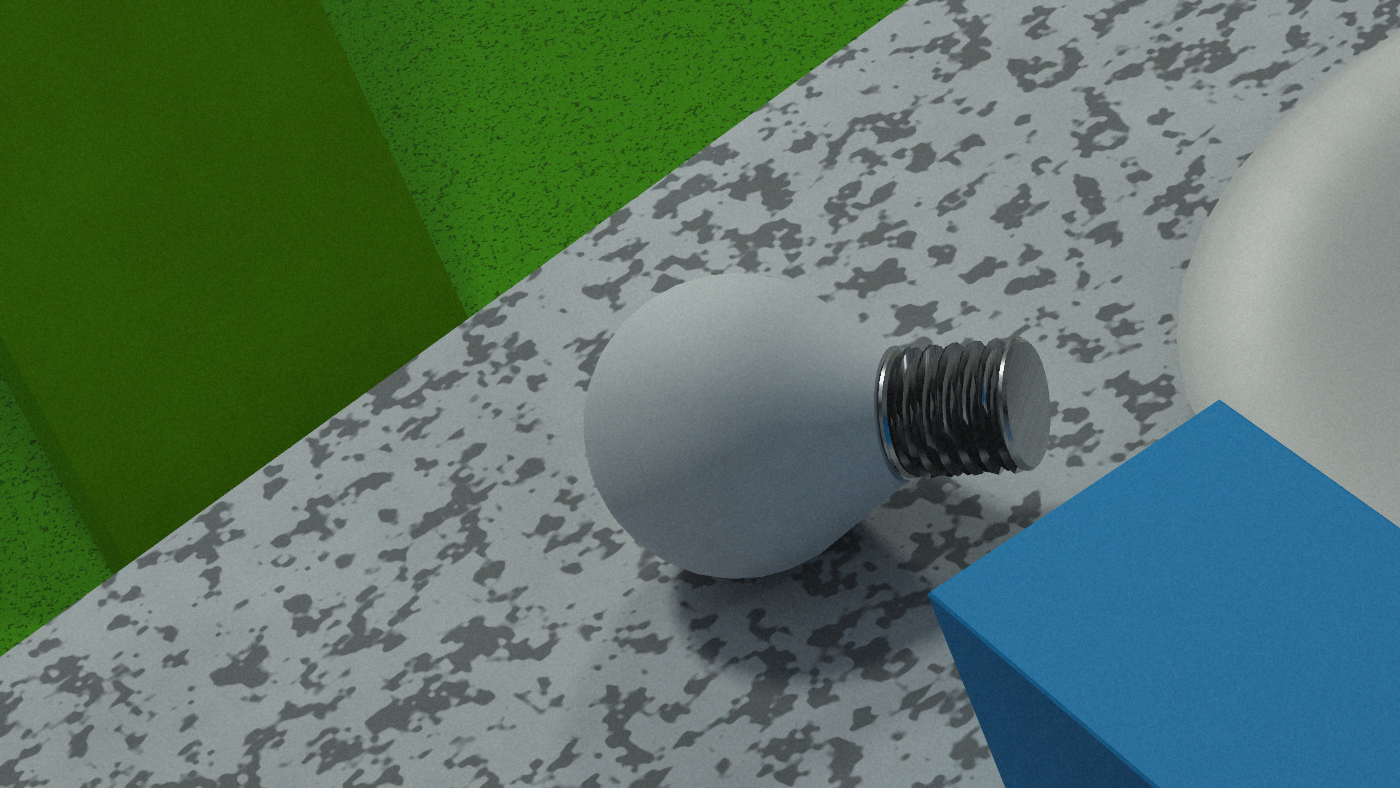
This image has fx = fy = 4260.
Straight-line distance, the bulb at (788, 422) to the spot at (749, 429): 0.7 cm.
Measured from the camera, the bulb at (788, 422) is 79.4 cm away.
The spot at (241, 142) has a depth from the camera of 203.8 cm.
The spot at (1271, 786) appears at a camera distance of 65.4 cm.
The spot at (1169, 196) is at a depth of 88.4 cm.
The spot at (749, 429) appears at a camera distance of 79.3 cm.
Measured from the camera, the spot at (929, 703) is 78.8 cm away.
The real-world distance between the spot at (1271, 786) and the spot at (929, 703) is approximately 14.1 cm.
